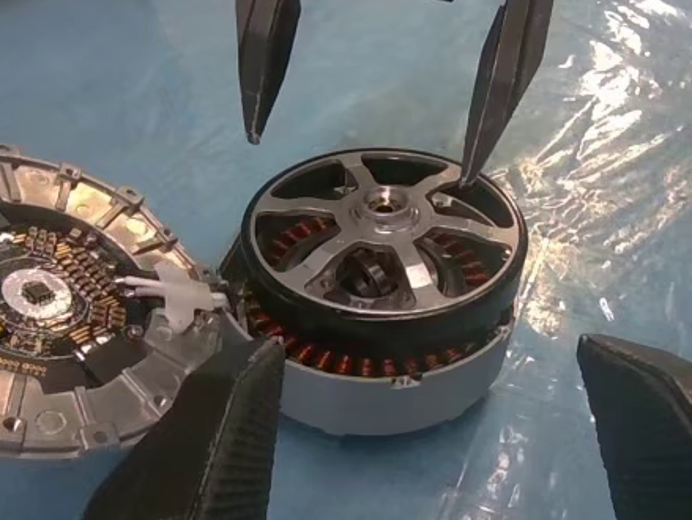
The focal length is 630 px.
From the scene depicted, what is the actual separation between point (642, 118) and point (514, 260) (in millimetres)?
221

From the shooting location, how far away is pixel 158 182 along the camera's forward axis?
30.8 centimetres

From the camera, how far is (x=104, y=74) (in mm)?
412

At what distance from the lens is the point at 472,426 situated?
0.620 ft

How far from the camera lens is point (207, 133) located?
0.34 meters

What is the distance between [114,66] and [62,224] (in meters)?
0.29

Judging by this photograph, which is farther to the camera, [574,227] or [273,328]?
[574,227]

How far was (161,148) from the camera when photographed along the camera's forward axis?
13.17 inches

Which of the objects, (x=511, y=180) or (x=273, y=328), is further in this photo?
(x=511, y=180)

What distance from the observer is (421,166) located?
0.673ft

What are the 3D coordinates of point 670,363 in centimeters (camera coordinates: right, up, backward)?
(4.4, -1.4, -8.1)

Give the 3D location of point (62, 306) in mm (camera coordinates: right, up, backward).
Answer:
(-68, -11, -148)

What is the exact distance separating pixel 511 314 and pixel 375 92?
0.23 m

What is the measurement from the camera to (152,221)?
0.585ft

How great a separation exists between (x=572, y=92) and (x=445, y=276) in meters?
0.24

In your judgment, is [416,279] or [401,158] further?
[401,158]

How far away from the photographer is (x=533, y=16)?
17.7 centimetres

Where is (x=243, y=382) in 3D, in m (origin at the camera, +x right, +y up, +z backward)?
(-0.013, -0.016, -0.079)

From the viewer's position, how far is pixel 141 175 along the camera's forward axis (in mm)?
314

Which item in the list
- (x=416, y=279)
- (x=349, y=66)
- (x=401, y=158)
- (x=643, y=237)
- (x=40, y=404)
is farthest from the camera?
(x=349, y=66)

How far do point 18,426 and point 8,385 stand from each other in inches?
0.42

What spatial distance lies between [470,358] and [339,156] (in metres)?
0.08

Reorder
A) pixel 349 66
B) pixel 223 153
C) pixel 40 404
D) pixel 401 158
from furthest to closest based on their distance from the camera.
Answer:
1. pixel 349 66
2. pixel 223 153
3. pixel 401 158
4. pixel 40 404
